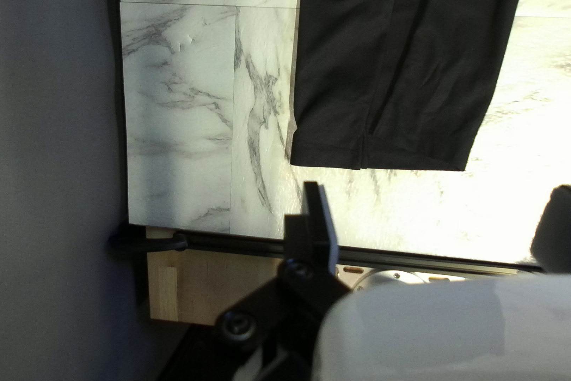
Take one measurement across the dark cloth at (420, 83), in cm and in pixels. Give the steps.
Real span ~ 24.2 cm
Edge pixels: (295, 82), (494, 85)
Apparent span = sqrt((494 - 295)**2 + (85 - 82)**2) = 199 px
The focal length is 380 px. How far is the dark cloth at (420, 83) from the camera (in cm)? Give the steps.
Depth = focal length * real span / apparent span = 380 * 24.2 / 199 = 46.2 cm
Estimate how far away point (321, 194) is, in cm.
13.1
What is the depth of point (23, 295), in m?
0.408
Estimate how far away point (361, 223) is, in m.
0.535
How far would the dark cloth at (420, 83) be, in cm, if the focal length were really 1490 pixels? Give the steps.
Depth = focal length * real span / apparent span = 1490 * 24.2 / 199 = 181.2 cm
